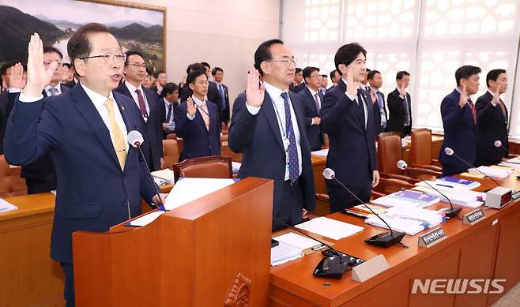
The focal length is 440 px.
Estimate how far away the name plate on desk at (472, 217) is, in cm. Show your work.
Endpoints: (462, 222), (483, 211)
True span ≈ 11.2 cm
Span in pixels = √((483 - 462)² + (222 - 211)²) = 24 px
Distance = focal length · true span / span in pixels = 440 · 11.2 / 24 = 205.3 cm
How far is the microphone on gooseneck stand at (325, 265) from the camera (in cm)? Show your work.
Endpoints: (276, 220), (350, 260)
True span ≈ 28.8 cm
Span in pixels = √((350 - 276)² + (260 - 220)²) = 84 px
Distance = focal length · true span / span in pixels = 440 · 28.8 / 84 = 150.9 cm
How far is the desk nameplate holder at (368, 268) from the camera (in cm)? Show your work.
Endpoints: (351, 278), (386, 260)
True span ≈ 13.4 cm
Span in pixels = √((386 - 351)² + (278 - 260)²) = 39 px
Distance = focal length · true span / span in pixels = 440 · 13.4 / 39 = 151.2 cm
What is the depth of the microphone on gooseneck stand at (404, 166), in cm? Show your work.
Endpoints: (396, 165), (458, 215)
True span ≈ 40.2 cm
Span in pixels = √((458 - 396)² + (215 - 165)²) = 80 px
Distance = focal length · true span / span in pixels = 440 · 40.2 / 80 = 221.1 cm
